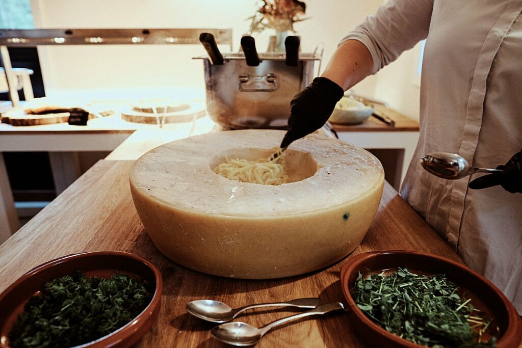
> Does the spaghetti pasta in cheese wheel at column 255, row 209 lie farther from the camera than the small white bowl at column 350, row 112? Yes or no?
no
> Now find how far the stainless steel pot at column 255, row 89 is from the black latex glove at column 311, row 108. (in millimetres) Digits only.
384
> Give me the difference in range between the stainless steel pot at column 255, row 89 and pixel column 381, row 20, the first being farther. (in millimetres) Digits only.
255
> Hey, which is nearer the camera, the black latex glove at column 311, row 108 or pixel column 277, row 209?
pixel column 277, row 209
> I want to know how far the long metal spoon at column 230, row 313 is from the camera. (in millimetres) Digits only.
668
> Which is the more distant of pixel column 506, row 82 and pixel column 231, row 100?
pixel column 231, row 100
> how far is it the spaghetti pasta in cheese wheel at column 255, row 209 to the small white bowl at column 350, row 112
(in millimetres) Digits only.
1140
